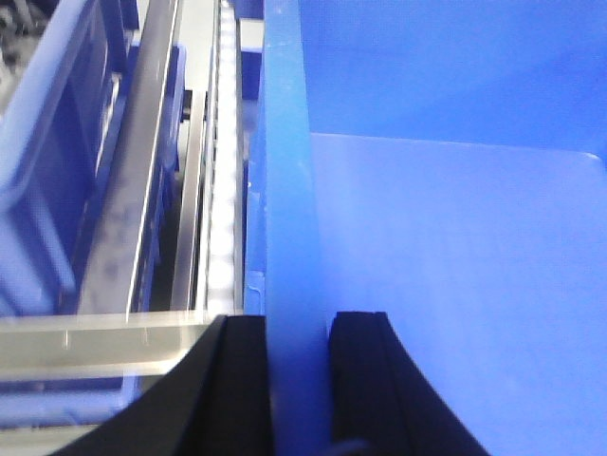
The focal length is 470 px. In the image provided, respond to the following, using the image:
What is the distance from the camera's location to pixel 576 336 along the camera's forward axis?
1.015ft

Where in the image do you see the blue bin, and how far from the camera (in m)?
[456,285], 0.315 m

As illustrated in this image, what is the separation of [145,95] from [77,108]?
0.154m

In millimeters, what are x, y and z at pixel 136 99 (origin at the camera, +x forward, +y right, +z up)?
(519, -173, 119)

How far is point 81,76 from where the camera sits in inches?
15.09

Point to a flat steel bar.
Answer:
(95, 343)

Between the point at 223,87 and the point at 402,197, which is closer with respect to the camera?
the point at 402,197

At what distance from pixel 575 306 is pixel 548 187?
3.90 inches

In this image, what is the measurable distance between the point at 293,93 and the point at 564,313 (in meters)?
0.252

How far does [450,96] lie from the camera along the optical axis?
0.347 m

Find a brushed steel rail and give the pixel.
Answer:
[142, 191]

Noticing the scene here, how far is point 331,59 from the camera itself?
0.317 meters

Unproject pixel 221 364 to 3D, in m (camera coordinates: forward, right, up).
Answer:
(0.091, -0.014, -0.031)

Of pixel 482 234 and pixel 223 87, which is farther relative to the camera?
pixel 223 87

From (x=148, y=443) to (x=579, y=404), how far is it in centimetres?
30.5

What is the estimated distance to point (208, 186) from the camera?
45.4 centimetres

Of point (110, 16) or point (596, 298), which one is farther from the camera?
point (110, 16)

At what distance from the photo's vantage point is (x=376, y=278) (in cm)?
31.1

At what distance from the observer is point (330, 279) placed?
0.310m

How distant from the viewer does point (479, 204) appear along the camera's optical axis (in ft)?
1.176
